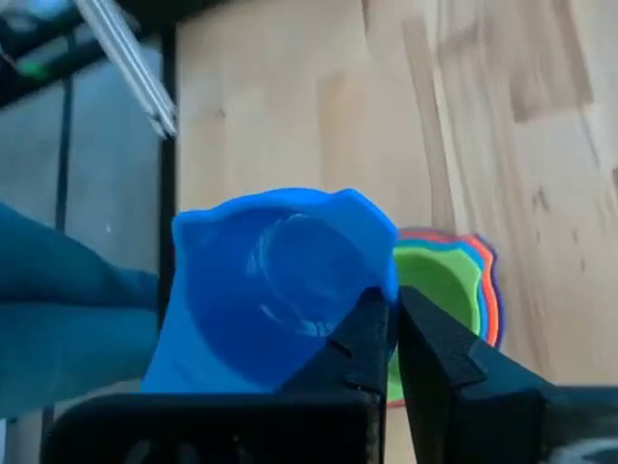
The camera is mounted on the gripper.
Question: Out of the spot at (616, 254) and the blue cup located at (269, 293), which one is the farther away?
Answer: The spot at (616, 254) sits farther back.

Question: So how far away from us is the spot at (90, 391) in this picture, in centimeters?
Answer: The spot at (90, 391) sits about 78.5 cm away.

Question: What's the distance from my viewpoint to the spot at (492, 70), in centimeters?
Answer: Around 25.3 cm.

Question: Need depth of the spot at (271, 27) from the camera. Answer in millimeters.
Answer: 353 mm or so.

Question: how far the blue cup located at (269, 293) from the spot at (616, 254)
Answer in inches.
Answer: approx 7.5 in

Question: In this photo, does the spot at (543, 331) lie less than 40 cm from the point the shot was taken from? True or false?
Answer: true

